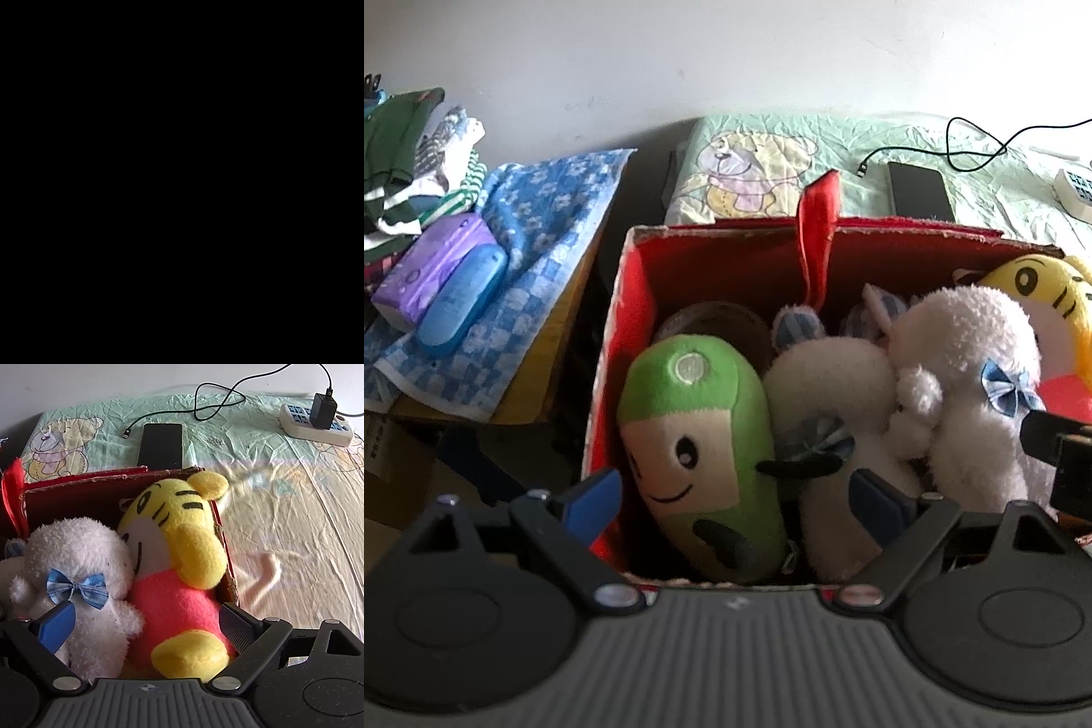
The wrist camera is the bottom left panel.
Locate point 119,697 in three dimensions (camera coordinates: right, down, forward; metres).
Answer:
(-0.013, 0.033, 0.051)

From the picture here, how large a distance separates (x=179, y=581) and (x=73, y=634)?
0.257 feet

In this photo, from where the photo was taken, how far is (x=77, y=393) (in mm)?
533

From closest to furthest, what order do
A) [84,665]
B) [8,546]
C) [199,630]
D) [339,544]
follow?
[84,665] → [199,630] → [8,546] → [339,544]

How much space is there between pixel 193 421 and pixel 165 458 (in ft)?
0.484

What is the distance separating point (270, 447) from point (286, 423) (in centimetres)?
8.6

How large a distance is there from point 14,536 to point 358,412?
928mm

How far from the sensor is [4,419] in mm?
538

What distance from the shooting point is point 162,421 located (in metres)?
0.508

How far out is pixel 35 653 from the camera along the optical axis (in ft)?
0.212

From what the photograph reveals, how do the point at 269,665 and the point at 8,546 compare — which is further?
the point at 8,546

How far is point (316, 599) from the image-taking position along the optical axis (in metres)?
0.318

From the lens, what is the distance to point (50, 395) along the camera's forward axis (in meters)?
0.521

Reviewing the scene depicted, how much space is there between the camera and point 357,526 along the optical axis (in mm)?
382

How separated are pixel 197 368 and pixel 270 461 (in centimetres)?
29.0

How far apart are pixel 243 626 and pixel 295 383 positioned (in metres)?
0.698

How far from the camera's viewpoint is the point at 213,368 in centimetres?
53.1

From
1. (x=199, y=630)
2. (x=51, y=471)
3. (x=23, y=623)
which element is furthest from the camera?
(x=51, y=471)

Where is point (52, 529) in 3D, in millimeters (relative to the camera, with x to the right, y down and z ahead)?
(-88, -11, 170)

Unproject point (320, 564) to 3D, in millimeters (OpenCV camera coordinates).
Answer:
(195, 27, 344)

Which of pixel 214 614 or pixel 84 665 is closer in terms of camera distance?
pixel 84 665

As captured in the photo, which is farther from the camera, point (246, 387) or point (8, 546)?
point (246, 387)

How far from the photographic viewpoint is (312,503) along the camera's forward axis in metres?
0.404
